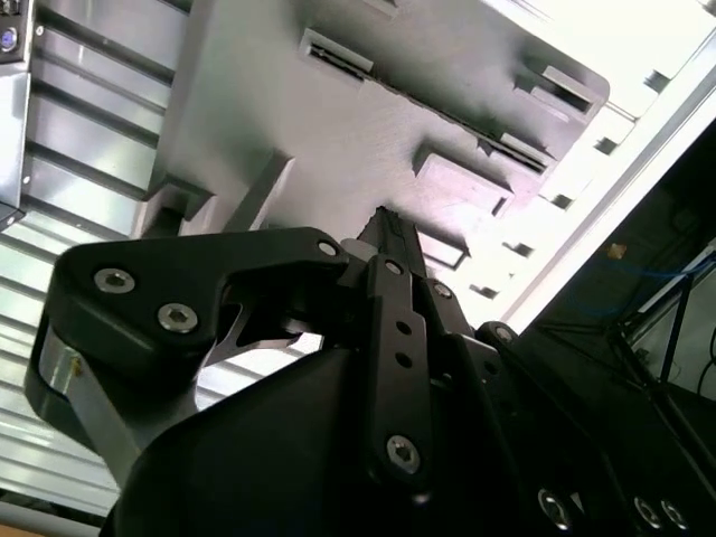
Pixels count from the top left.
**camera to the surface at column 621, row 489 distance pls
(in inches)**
Somewhere near 3.2 in.

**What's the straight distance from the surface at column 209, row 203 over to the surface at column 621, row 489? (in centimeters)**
roughly 25.1 cm

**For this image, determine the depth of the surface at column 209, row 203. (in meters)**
Its depth is about 0.274 m.

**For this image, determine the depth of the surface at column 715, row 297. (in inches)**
The camera is 46.1 in from the surface at column 715, row 297.

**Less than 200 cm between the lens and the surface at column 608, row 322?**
yes

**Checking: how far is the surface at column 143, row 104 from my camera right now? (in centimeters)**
Roughly 25.6 cm from the viewpoint.

